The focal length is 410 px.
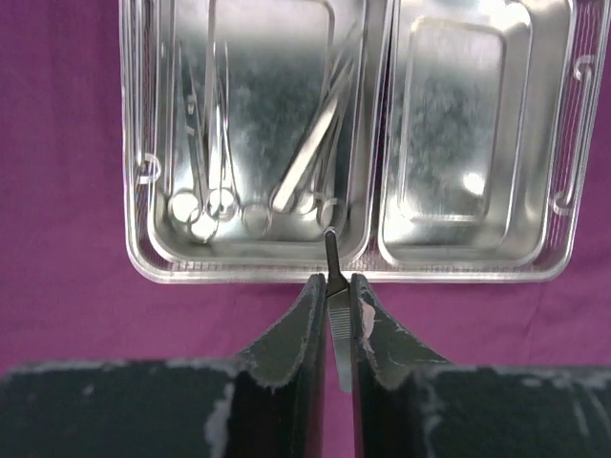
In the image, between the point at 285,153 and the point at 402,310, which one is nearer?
the point at 285,153

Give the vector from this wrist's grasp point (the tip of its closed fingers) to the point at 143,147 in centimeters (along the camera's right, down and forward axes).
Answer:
(-11.3, -7.0, 11.9)

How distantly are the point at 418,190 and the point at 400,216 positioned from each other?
2.9cm

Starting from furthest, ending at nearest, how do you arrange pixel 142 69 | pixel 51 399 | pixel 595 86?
pixel 595 86 → pixel 142 69 → pixel 51 399

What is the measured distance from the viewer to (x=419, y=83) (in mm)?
352

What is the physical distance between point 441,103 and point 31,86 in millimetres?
318

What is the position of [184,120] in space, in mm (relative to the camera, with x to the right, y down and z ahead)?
(-91, -82, 322)

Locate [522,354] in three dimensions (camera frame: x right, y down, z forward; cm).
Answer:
(23.5, 13.6, 42.4)

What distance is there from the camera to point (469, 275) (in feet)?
1.067

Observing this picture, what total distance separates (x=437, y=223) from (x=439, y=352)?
0.438 ft

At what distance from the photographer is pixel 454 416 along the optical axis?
30 mm

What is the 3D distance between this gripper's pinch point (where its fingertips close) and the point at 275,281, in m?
0.150

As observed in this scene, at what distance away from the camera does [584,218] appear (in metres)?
0.408

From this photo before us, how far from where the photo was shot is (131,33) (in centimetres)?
25.0

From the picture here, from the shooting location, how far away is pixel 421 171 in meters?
0.365

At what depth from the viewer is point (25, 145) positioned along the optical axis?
12.35 inches

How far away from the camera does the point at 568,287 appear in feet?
1.377

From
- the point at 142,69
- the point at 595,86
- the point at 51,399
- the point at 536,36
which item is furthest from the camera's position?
the point at 536,36

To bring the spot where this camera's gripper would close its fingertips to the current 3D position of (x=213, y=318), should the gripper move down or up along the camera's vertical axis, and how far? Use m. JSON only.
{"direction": "down", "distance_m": 0.057}

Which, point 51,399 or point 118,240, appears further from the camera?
point 118,240

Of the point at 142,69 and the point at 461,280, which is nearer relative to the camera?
the point at 142,69

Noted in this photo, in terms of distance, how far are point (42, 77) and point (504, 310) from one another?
448 mm

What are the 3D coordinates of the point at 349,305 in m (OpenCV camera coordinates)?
(0.012, 0.020, 0.107)

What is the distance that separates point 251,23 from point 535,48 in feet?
0.850

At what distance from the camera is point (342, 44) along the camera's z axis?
335 mm

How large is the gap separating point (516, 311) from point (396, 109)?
0.804 ft

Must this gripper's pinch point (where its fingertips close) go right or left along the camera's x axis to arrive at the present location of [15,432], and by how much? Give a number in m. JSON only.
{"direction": "left", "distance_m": 0.034}
